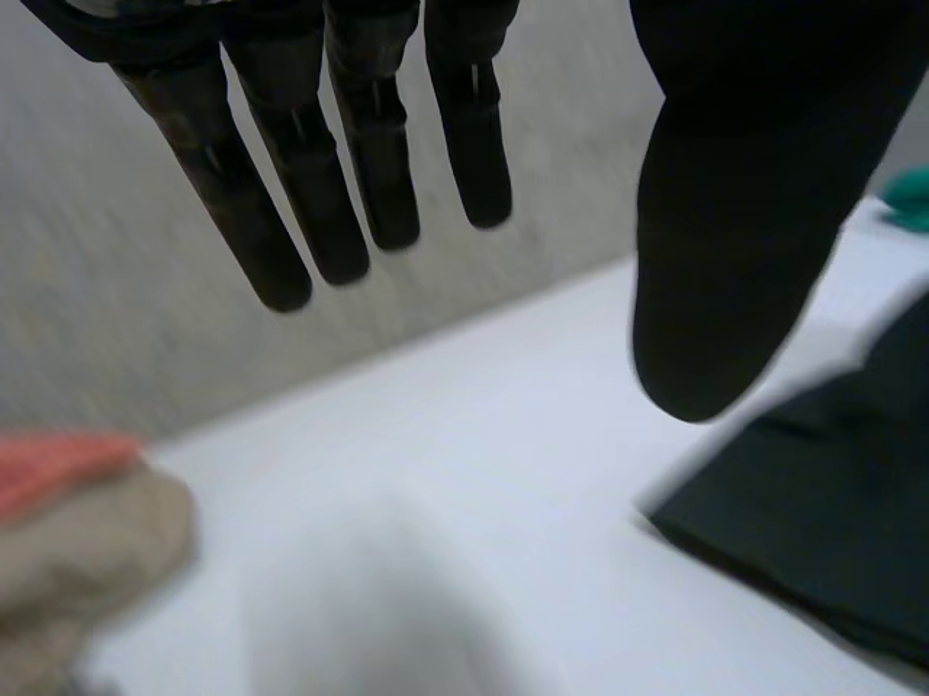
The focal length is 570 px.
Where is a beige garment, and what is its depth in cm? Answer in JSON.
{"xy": [89, 554], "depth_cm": 29.4}
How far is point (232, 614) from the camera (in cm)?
29.9
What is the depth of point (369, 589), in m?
0.292
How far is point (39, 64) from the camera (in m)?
0.470
